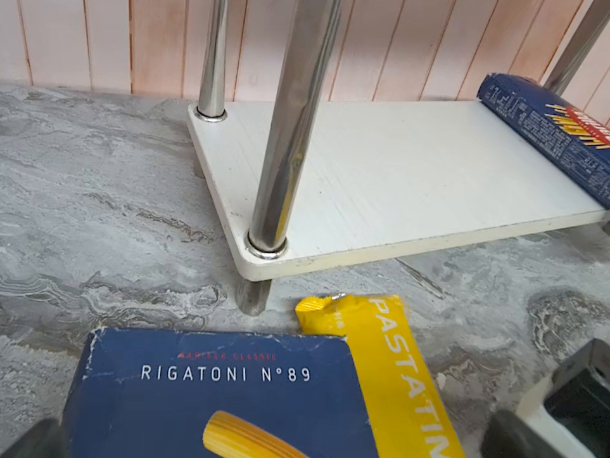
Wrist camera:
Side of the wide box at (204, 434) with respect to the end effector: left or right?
Left.
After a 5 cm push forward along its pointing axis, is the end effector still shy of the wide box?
Yes.
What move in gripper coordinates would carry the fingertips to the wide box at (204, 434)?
Left: 3.0 cm, down: 9.1 cm, forward: 6.7 cm.
